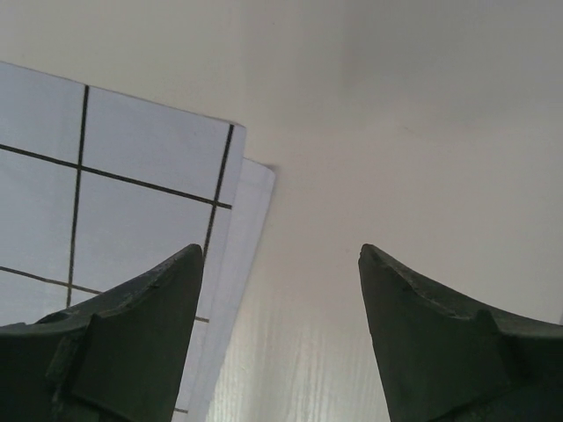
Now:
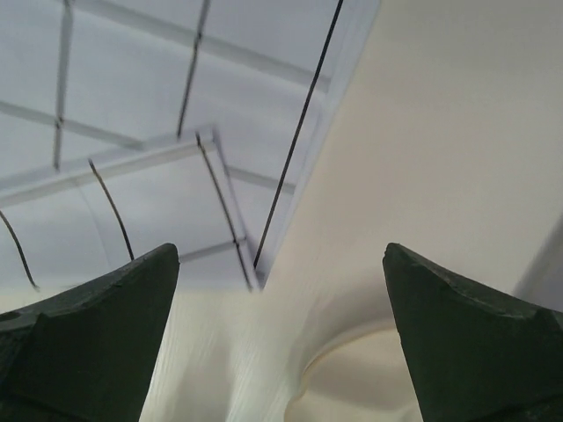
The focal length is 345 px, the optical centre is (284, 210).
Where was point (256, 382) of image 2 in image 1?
out of view
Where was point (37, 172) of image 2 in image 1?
out of view
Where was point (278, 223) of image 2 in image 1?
out of view
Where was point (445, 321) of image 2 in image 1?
on the gripper
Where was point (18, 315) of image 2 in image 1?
on the gripper
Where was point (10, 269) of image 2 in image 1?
out of view
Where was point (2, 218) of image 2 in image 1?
out of view
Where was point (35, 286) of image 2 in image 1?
out of view
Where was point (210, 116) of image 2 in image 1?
hidden
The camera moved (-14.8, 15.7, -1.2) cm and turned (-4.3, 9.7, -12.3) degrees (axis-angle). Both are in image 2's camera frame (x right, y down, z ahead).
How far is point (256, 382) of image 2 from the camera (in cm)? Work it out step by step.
Same point in image 1: out of view, so can't triangulate
Depth ≈ 34.4 cm
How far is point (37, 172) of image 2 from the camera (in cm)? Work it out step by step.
Same point in image 1: out of view, so can't triangulate
Depth ≈ 25.6 cm
